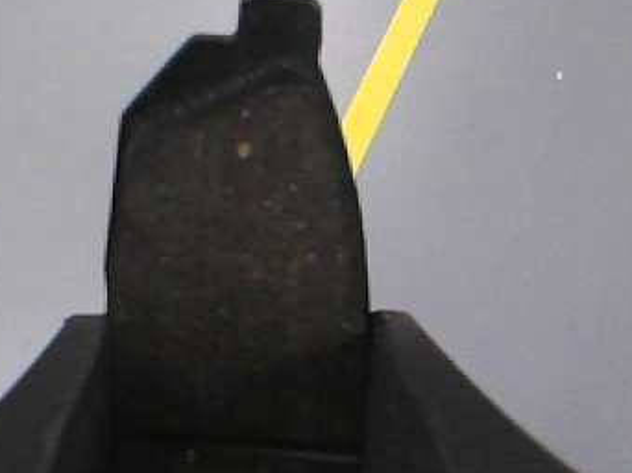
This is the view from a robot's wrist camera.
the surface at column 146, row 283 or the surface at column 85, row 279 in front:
The surface at column 146, row 283
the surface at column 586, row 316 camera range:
1205 millimeters
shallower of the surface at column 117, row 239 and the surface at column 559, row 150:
The surface at column 117, row 239
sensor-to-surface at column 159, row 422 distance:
124 millimeters
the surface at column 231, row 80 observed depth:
119 millimeters
